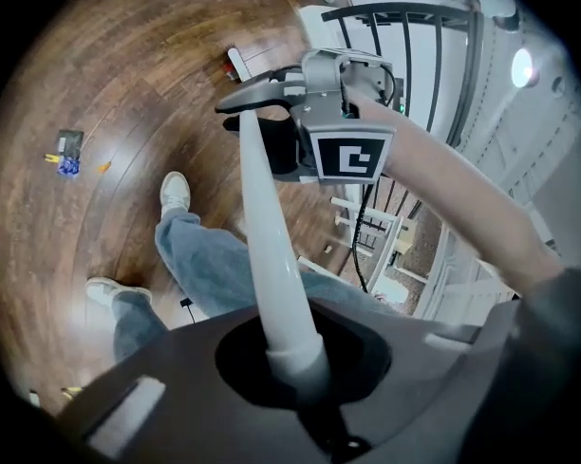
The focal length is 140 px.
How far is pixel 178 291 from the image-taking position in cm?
54.7

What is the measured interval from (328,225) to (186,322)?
165.3 cm

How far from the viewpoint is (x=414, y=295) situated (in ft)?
9.262

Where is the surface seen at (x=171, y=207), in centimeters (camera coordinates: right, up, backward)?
(-36.9, 7.5, -36.9)

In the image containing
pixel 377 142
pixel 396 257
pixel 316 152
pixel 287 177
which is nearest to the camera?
pixel 377 142

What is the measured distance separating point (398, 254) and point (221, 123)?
1658 millimetres

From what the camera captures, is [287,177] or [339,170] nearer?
[339,170]

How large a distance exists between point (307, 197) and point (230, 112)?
1008 millimetres

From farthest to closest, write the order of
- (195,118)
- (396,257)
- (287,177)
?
(396,257), (195,118), (287,177)

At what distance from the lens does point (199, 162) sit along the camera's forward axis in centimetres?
44.7

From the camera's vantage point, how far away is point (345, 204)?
56.98 inches

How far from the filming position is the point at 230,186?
58.7 centimetres

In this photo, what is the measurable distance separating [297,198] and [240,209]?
0.472 m

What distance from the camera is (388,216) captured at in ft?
3.891

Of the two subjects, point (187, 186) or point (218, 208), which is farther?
point (218, 208)

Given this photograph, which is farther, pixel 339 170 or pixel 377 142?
pixel 339 170

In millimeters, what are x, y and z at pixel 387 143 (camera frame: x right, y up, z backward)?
(66, 60, -77)

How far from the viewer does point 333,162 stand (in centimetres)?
10.9

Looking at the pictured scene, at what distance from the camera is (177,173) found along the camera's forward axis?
0.390 metres

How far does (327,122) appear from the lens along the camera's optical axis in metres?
0.079

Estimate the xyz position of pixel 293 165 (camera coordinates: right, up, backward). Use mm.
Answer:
(3, 70, -143)

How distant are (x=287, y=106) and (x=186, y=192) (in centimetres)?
46.4

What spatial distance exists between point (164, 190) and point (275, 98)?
472 mm
